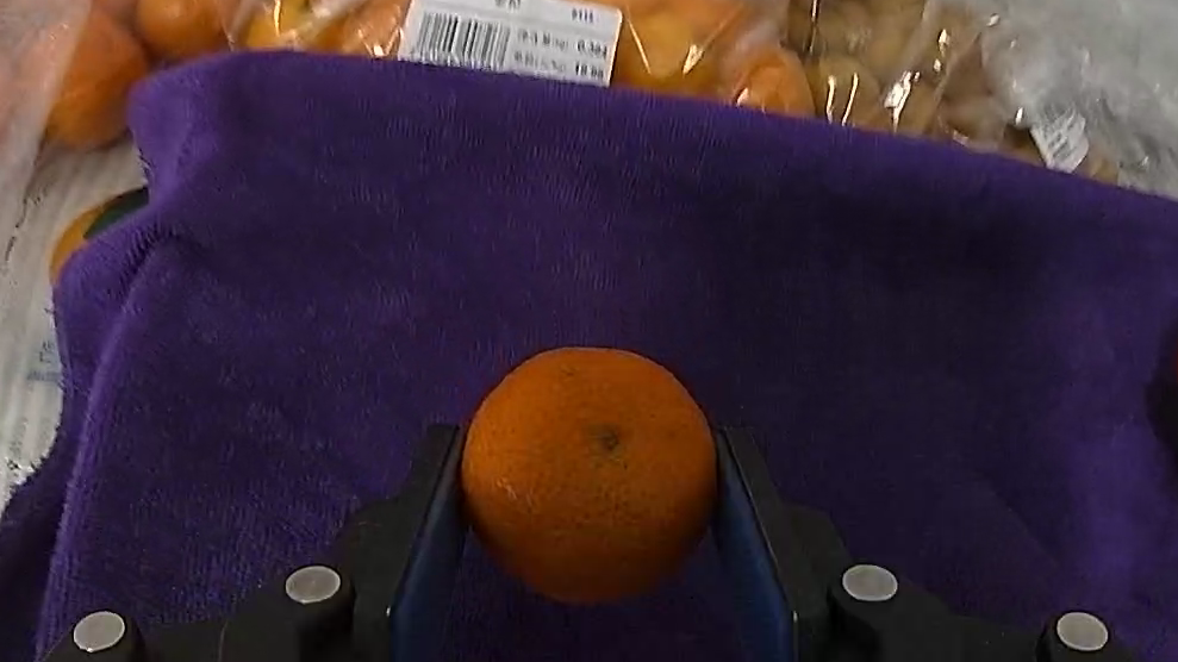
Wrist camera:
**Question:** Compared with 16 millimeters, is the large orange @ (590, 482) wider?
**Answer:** yes

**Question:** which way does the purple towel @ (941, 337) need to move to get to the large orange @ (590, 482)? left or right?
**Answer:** left

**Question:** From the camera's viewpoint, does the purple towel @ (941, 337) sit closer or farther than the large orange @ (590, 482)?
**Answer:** farther

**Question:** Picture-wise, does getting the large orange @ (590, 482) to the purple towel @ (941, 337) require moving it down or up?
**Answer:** up

